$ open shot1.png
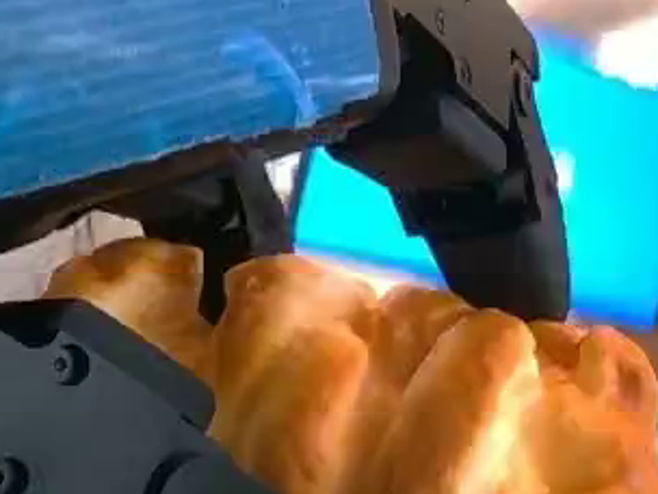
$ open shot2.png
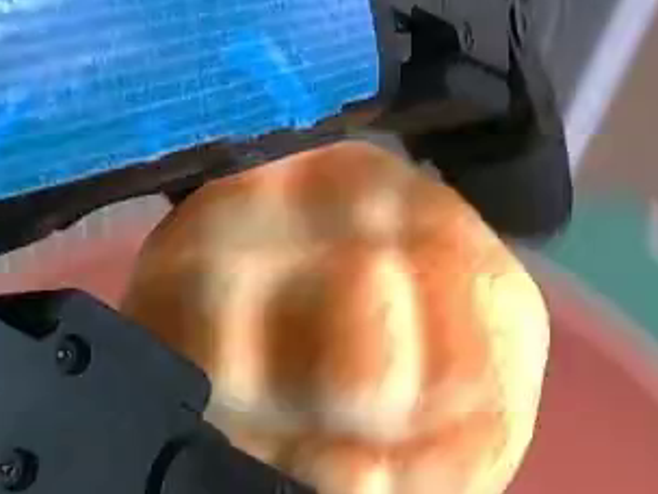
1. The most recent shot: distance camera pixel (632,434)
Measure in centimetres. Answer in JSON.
{"estimate_cm": 21.4}
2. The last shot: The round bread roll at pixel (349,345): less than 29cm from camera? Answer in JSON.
{"estimate": true}
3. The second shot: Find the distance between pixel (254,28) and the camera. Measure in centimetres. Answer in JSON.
{"estimate_cm": 7.4}
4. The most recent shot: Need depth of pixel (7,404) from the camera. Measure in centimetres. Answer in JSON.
{"estimate_cm": 7.7}
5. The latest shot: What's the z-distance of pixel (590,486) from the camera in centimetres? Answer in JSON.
{"estimate_cm": 21.8}
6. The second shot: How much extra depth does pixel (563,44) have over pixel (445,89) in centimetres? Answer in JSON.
{"estimate_cm": 117.6}
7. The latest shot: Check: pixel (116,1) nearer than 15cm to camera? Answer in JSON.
{"estimate": true}
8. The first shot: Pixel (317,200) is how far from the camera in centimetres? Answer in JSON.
{"estimate_cm": 105.8}
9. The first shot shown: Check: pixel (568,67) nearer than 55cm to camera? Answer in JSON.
{"estimate": false}
